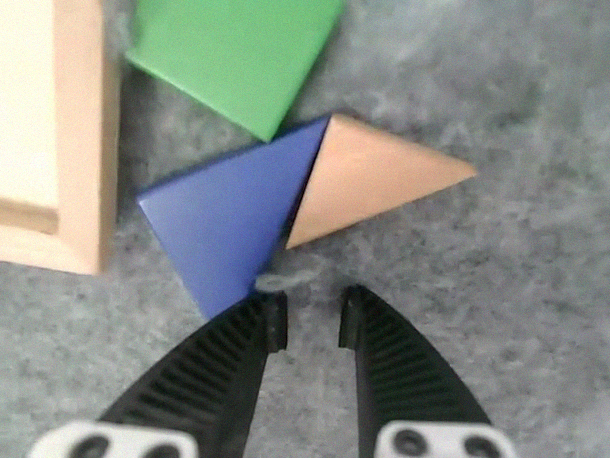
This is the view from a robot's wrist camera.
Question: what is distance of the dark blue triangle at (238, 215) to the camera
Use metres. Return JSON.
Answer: {"value_m": 0.112}

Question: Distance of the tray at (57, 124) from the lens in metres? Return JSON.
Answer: {"value_m": 0.099}

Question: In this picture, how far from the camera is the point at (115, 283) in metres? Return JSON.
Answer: {"value_m": 0.126}

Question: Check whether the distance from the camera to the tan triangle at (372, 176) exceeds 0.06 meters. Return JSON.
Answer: {"value": true}

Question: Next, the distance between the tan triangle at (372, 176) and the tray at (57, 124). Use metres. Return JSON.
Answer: {"value_m": 0.075}

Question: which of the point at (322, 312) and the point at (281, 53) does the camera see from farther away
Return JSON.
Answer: {"value": "point at (322, 312)"}

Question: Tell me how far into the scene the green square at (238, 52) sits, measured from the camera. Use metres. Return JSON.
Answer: {"value_m": 0.095}

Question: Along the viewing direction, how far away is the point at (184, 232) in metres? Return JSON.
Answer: {"value_m": 0.112}

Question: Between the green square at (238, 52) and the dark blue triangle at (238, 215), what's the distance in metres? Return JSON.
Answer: {"value_m": 0.039}

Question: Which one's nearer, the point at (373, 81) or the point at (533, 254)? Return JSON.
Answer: {"value": "point at (373, 81)"}

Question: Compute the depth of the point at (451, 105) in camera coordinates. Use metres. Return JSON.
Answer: {"value_m": 0.109}

